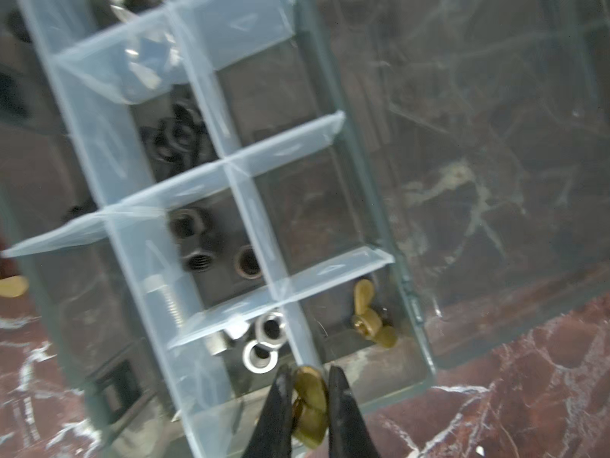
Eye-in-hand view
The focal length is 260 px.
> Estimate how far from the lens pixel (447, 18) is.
Roughly 17.9 cm from the viewpoint.
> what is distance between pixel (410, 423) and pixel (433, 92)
Looks like 23.0 cm.
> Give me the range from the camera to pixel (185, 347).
14.9 cm.
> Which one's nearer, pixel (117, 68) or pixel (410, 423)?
Closer: pixel (117, 68)
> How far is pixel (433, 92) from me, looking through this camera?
It's roughly 18.2 cm from the lens.
